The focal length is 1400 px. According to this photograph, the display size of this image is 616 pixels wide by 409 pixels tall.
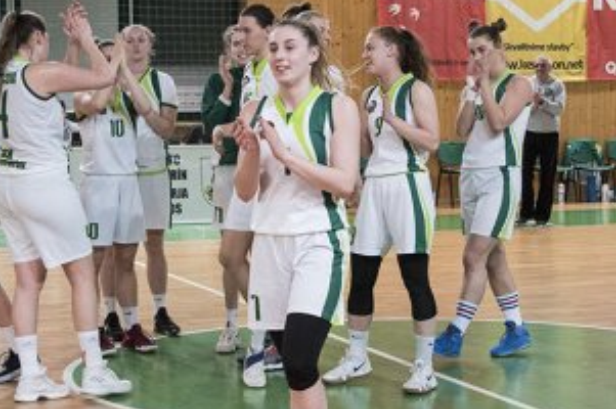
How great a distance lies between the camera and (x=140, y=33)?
7996 millimetres

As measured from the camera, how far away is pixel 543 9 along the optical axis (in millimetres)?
19358

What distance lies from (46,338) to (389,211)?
9.25 feet

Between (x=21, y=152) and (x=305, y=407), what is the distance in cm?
232

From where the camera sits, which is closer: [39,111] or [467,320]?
[39,111]

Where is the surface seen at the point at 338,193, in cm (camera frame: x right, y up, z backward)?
(11, 4, -512)

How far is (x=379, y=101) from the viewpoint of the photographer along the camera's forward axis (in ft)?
23.6

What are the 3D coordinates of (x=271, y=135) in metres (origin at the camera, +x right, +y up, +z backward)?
(-0.13, 0.24, -4.93)

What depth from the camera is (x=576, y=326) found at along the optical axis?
30.6 feet

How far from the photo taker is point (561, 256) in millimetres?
13104

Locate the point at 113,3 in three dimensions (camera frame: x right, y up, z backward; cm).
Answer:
(-247, 256, -1773)

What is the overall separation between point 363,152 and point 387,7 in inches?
454

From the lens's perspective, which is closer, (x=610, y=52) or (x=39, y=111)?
(x=39, y=111)

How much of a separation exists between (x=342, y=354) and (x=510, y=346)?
3.24ft

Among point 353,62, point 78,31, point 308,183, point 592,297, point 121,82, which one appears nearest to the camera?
point 308,183

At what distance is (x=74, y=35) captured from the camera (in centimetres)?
643

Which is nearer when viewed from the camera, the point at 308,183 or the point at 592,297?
the point at 308,183

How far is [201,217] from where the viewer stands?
52.9 feet

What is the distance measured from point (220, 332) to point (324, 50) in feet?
12.7

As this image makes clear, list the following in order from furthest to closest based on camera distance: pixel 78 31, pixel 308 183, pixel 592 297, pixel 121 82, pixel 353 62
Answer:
1. pixel 353 62
2. pixel 592 297
3. pixel 121 82
4. pixel 78 31
5. pixel 308 183

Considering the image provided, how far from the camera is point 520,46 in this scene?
1930 centimetres

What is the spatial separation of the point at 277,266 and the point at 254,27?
2414 millimetres

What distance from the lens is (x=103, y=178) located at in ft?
26.0
